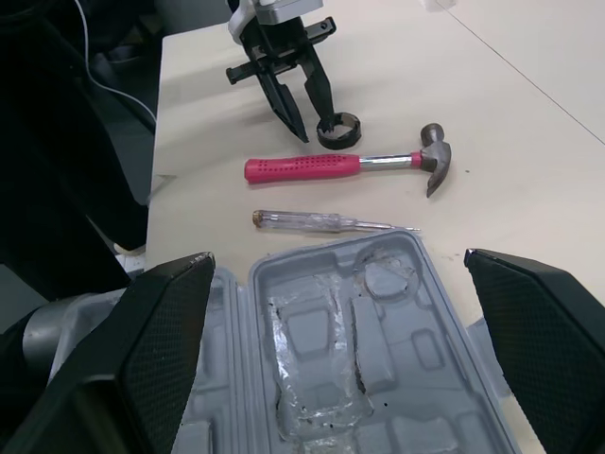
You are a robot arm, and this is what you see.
[request] Who's closer to the camera, point (x=467, y=23) or point (x=342, y=264)?
[reply] Point (x=342, y=264).
[request] Find the depth of point (x=337, y=229).
[reply] 29.0 cm.
[request] Give an estimate of the distance between point (x=288, y=210) and point (x=225, y=340).
[reply] 12.3 cm.
[request] How much farther off is point (x=244, y=118) than point (x=225, y=340)?
[reply] 16.9 cm.
[request] Camera distance of point (x=301, y=200)?
[reply] 32.1 cm.
[request] What is the distance between the camera and point (x=288, y=210)?
[reply] 31.5 cm.
